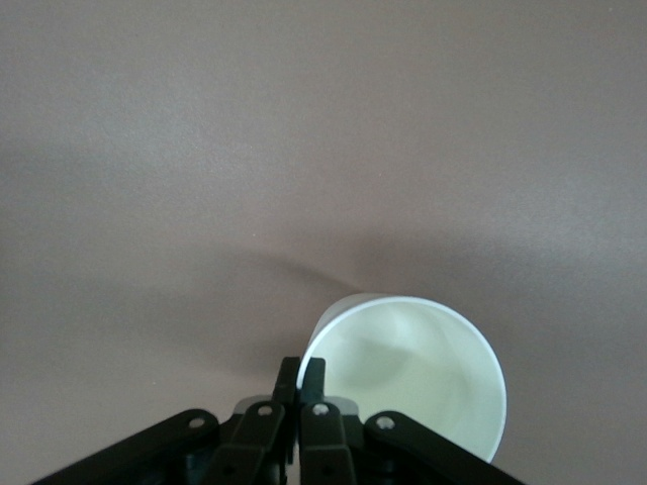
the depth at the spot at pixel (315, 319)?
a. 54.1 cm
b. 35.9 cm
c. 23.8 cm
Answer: c. 23.8 cm
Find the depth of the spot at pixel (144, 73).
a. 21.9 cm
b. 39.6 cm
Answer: a. 21.9 cm
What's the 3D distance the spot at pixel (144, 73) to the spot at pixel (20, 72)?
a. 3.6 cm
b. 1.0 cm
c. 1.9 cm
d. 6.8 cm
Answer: d. 6.8 cm
